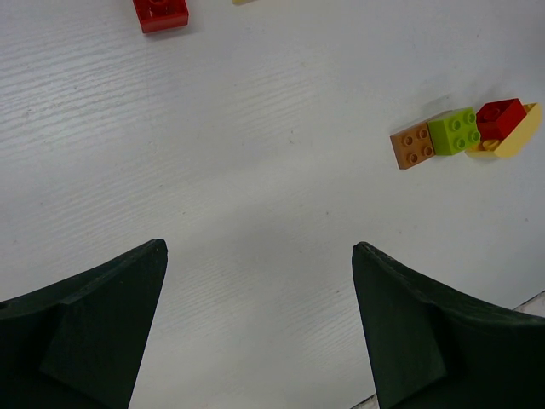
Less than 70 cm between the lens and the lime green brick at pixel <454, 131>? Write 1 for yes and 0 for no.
1

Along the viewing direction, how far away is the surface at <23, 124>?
Close to 21.4 cm.

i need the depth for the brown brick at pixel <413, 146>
Roughly 29.0 cm.

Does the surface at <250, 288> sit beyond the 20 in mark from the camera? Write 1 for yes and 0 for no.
0

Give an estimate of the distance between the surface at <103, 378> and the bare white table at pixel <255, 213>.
Estimated: 18.2 cm.

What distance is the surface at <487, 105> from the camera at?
30.9 cm from the camera.

